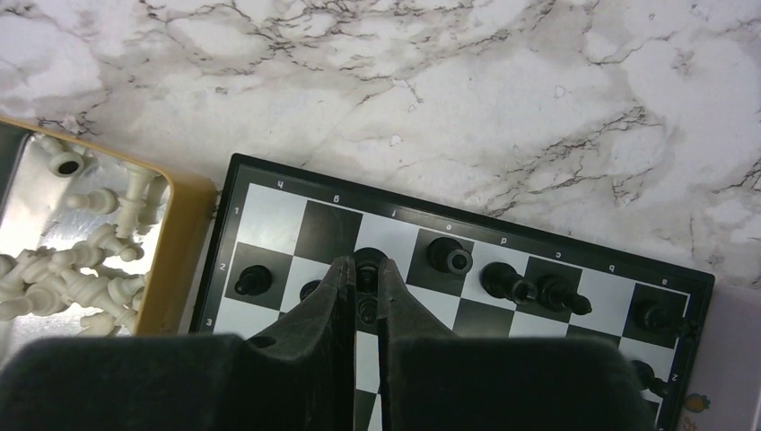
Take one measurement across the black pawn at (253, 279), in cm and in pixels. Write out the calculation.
True size ≈ 1.5 cm
Edges: (253, 266), (253, 294)
Size in the image = 294 − 266 = 28 px
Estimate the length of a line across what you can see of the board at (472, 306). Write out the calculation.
True size ≈ 27.9 cm
Edges: (212, 241), (692, 361)
Size in the image = √((692 − 212)² + (361 − 241)²) = 495 px
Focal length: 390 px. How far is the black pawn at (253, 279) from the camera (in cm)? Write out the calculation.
Distance = focal length × true size / size in the image = 390 × 1.5 / 28 = 20.9 cm
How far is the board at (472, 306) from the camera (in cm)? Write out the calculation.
Distance = focal length × true size / size in the image = 390 × 27.9 / 495 = 22.0 cm
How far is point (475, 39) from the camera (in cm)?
23.2
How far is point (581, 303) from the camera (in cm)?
18.5
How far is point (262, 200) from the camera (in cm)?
21.3
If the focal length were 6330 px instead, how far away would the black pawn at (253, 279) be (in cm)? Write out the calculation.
Distance = focal length × true size / size in the image = 6330 × 1.5 / 28 = 339.1 cm
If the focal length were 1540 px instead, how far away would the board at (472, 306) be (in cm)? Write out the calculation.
Distance = focal length × true size / size in the image = 1540 × 27.9 / 495 = 86.8 cm
